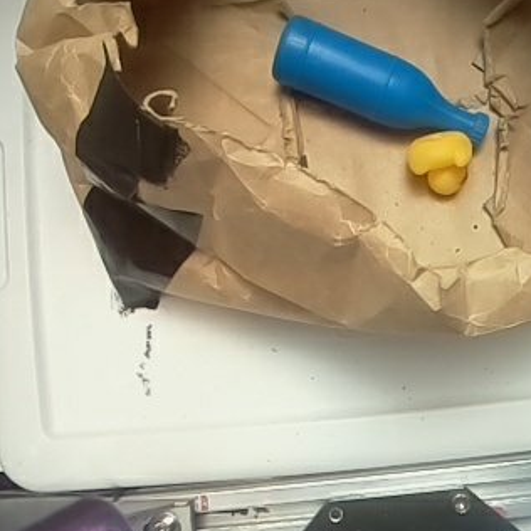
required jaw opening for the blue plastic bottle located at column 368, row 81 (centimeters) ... 3.3
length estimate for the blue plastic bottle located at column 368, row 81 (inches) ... 4.4
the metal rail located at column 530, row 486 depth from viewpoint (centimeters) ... 27.8
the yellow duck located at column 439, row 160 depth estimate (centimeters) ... 27.1
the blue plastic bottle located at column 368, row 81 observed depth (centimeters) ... 26.7
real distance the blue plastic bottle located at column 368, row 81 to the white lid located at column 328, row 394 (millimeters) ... 155
